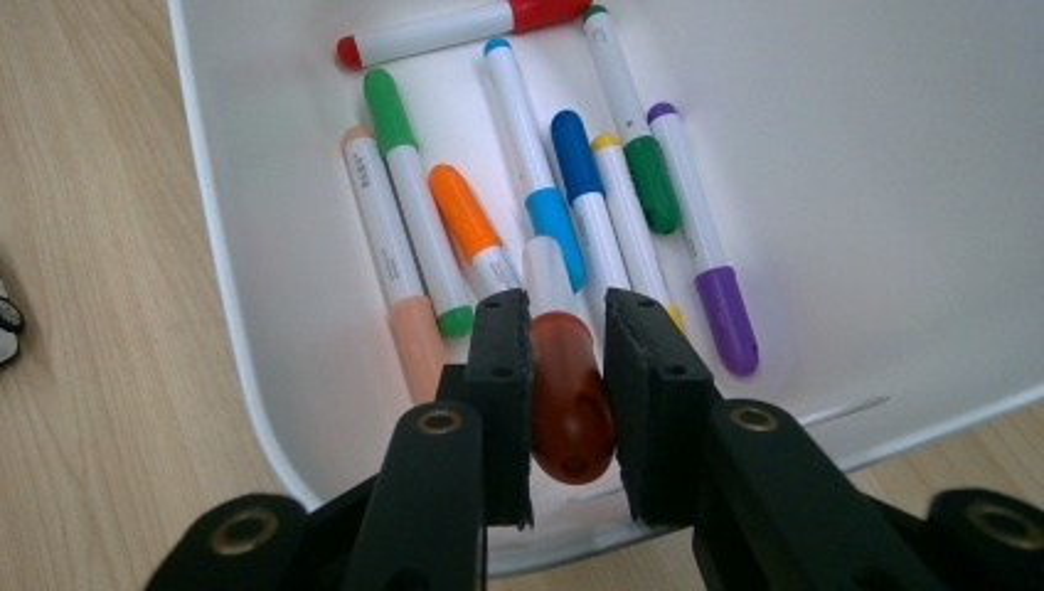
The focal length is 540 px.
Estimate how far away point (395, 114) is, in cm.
25.0
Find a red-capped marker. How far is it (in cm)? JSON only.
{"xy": [368, 48], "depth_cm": 26.3}
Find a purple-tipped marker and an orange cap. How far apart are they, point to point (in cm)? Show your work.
Purple-tipped marker: pixel (715, 277), depth ≈ 23.1 cm
Orange cap: pixel (459, 205), depth ≈ 24.2 cm
Offset across the image ≈ 11.6 cm
Depth offset = 24.2 − 23.1 = 1.1 cm
Total distance = √(offset across the image² + depth offset²) = √(11.6² + 1.1²) = 11.7 cm
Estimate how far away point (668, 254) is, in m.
0.25
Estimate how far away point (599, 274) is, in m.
0.24
